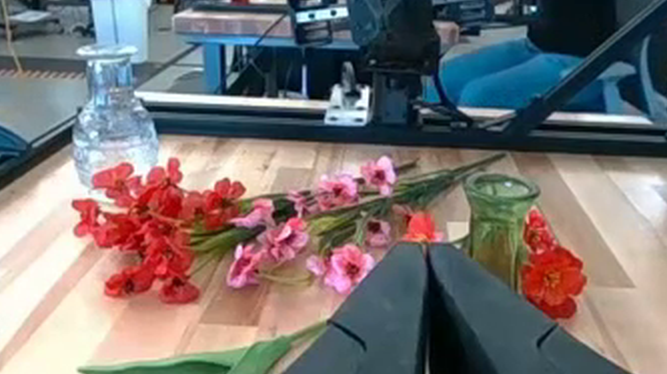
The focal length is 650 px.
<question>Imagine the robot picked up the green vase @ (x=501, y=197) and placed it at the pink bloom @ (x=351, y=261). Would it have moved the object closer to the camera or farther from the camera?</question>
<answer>Farther.</answer>
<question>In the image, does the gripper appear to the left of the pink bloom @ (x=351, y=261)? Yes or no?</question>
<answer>No.</answer>
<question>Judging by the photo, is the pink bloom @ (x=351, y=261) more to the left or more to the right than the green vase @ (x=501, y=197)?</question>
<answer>Left.</answer>
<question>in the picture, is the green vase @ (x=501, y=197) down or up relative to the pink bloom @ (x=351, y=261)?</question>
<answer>Up.</answer>
